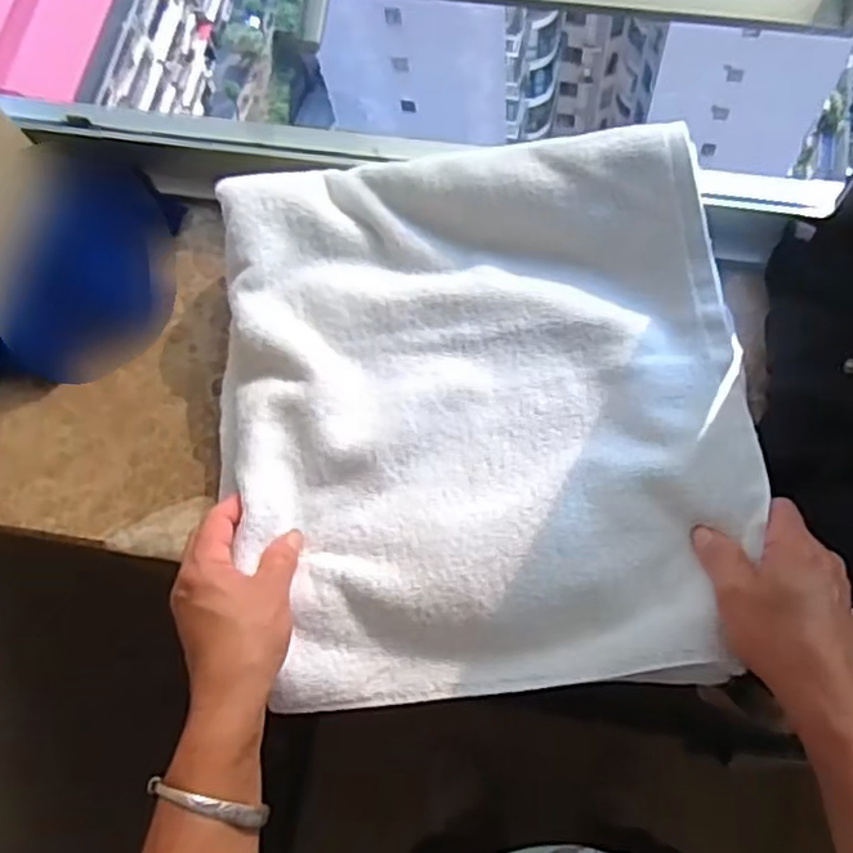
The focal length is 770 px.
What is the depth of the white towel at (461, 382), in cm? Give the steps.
Opposite edges: (501, 144), (498, 694)
True size: about 38.8 cm
Apparent size = sqrt((501 - 498)^2 + (694 - 144)^2) = 550 px
Depth = focal length * true size / apparent size = 770 * 38.8 / 550 = 54.3 cm
